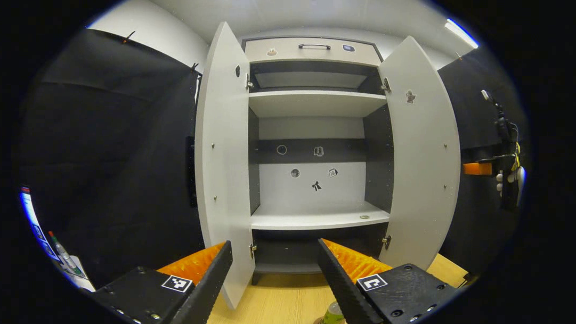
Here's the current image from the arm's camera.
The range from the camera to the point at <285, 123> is 71 centimetres.
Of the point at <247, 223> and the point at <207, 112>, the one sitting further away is the point at <247, 223>.
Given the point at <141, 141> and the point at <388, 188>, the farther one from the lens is the point at <141, 141>.
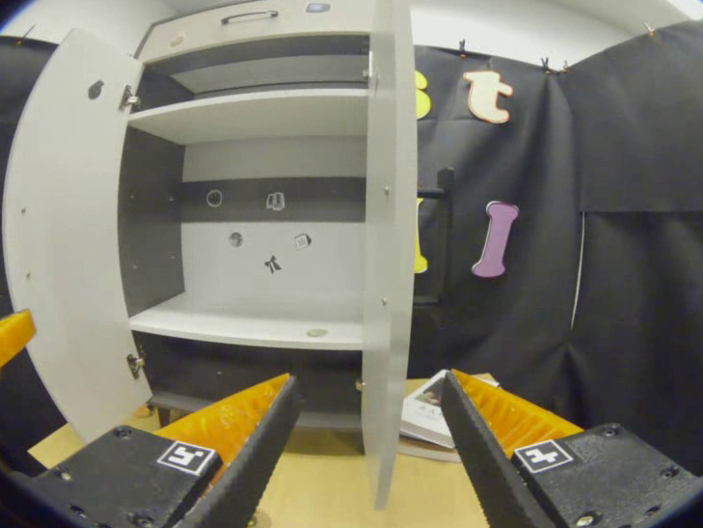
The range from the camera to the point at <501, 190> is 93 centimetres.
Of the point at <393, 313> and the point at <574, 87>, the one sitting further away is the point at <574, 87>.
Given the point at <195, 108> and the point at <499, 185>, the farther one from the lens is the point at <499, 185>.
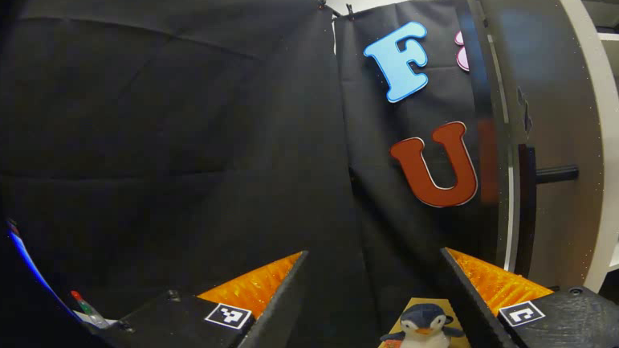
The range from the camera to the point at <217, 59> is 61 centimetres.
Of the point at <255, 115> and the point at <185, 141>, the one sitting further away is the point at <255, 115>.
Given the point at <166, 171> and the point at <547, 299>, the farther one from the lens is the point at <166, 171>.
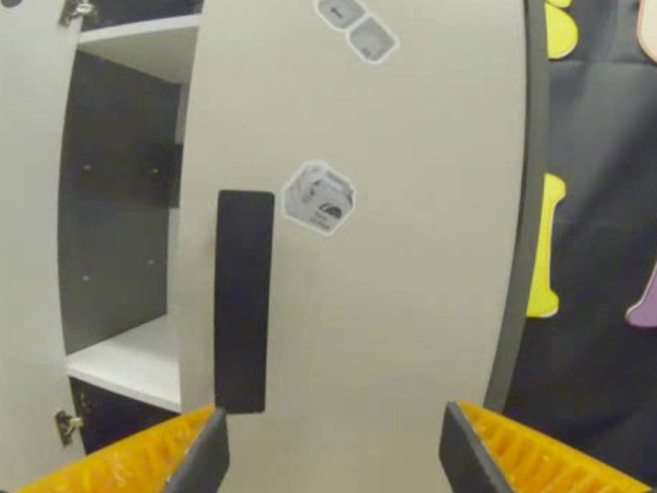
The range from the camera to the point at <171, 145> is 68 centimetres.
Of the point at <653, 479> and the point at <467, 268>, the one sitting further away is the point at <653, 479>.
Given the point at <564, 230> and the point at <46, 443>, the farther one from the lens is the point at <564, 230>.
